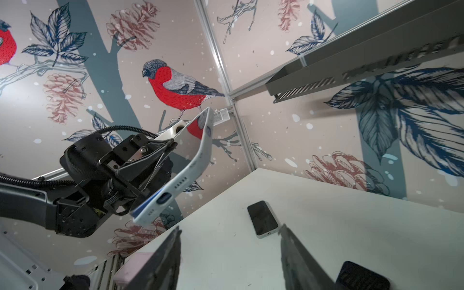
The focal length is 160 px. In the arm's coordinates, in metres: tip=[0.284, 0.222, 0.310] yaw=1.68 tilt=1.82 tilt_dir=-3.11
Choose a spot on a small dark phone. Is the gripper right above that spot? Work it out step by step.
Small dark phone: pixel (356, 278)
Spot straight below the gripper: below the picture
Offset right in the picture ~ 0.156 m
Offset up in the picture ~ 0.171 m
Picture right, in the arm's axes = (cos(yaw), sin(yaw)) = (cos(1.68), sin(1.68)) = (-0.109, 0.994)
Picture up, in the arm's axes = (-sin(yaw), cos(yaw)) = (-0.994, -0.109)
Move = offset right * picture right + offset up * picture up = 0.156 * (-0.109, 0.994) + 0.171 * (-0.994, -0.109) = (-0.187, 0.136) m
Target = tip + move = (0.284, 0.222) + (-0.187, 0.136) = (0.097, 0.358) m
Distance to move = sqrt((-0.187)**2 + 0.136**2) = 0.231 m
Lined up (within 0.02 m)? 0.231 >= 0.02, so no
